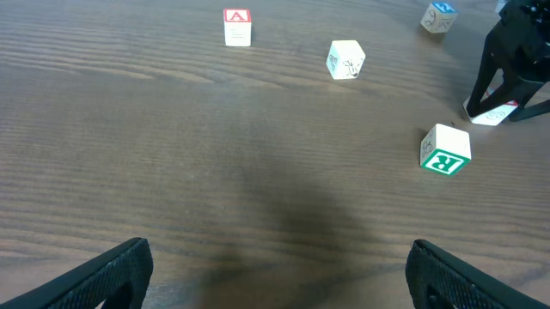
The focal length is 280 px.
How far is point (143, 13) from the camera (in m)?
0.356
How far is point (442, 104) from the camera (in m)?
0.311
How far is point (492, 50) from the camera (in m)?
0.235
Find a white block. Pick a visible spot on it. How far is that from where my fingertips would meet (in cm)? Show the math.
Where the fingertips would meet: pixel (274, 253), depth ~ 9.5 cm
White block: pixel (237, 18), depth ~ 31.2 cm
Forward = object depth - fingertip depth = 31.2 - 9.5 = 21.7 cm
Right of the fingertips ~ -4.3 cm
Down from the fingertips ~ -18.7 cm
Distance = sqrt(forward**2 + right**2 + down**2) = sqrt(21.7**2 + (-4.3)**2 + (-18.7)**2) = 29.0 cm
